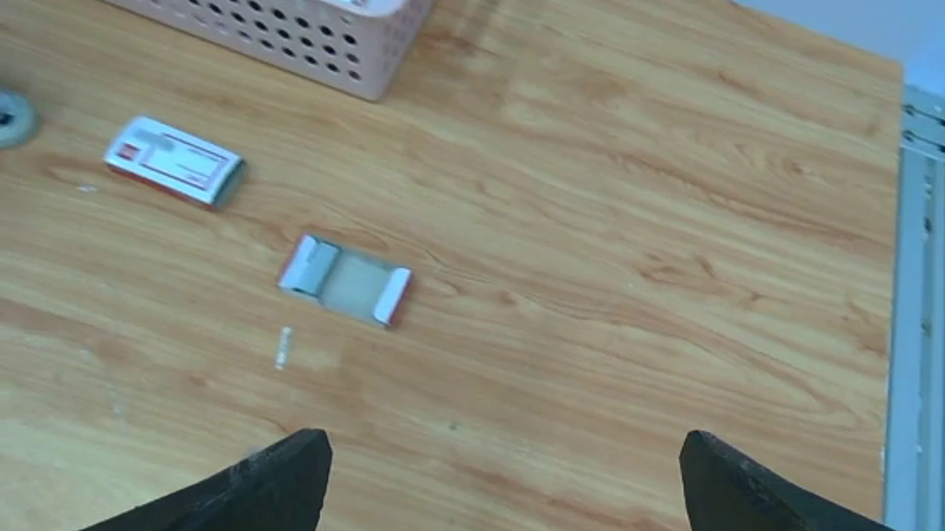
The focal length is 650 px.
Whats the length of the white box
Reply in plain English.
Answer: In real life, the white box is about 7.3 cm long.
